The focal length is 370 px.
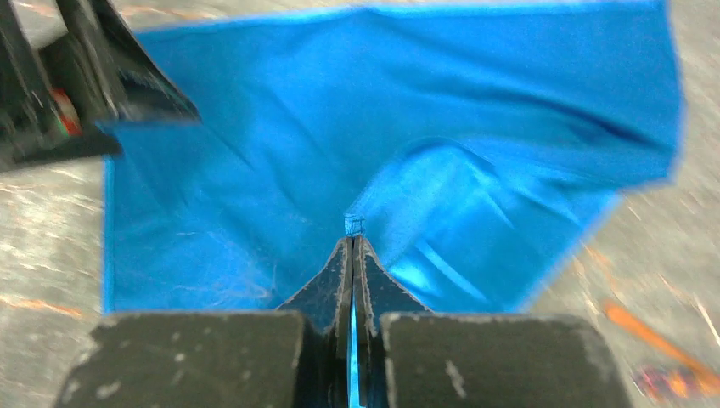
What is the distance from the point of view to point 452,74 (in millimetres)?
297

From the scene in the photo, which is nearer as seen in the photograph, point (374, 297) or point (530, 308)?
point (374, 297)

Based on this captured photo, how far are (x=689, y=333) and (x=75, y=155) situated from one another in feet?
1.546

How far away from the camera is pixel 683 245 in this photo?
27.3 centimetres

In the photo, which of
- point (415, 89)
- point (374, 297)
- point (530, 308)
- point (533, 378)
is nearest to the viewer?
point (533, 378)

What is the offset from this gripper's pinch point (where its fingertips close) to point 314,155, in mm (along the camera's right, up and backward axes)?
(-33, 56, -147)

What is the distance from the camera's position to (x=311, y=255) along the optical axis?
11.28 inches

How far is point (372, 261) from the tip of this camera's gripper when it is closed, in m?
0.033

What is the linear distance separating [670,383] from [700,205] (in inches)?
5.25

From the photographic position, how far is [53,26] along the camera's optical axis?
32.2 cm

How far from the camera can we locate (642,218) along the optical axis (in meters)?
0.276

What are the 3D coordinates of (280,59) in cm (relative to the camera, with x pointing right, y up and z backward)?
(-6.5, 12.2, -30.7)

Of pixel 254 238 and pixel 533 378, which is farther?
pixel 254 238

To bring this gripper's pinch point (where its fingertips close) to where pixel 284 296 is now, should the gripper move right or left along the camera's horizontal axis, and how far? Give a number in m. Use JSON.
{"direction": "left", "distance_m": 0.056}

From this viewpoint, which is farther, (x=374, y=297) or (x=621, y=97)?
(x=621, y=97)

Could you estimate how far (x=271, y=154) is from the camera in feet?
0.978

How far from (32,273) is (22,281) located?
0.034 ft

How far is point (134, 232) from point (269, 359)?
0.317m

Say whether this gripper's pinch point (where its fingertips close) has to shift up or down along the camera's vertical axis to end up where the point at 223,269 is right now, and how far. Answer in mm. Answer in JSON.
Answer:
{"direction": "down", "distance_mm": 34}

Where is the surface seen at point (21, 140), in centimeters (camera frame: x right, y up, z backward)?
(-18.2, 3.5, -19.7)

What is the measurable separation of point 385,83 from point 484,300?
18.7 cm

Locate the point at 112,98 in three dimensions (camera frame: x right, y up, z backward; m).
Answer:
(-0.127, 0.055, -0.188)

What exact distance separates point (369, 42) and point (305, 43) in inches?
2.13

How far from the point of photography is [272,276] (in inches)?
11.28

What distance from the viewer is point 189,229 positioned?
0.967 feet

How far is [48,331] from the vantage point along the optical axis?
0.292 metres

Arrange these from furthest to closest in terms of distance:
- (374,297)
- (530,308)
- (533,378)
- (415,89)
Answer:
(415,89) > (530,308) > (374,297) > (533,378)
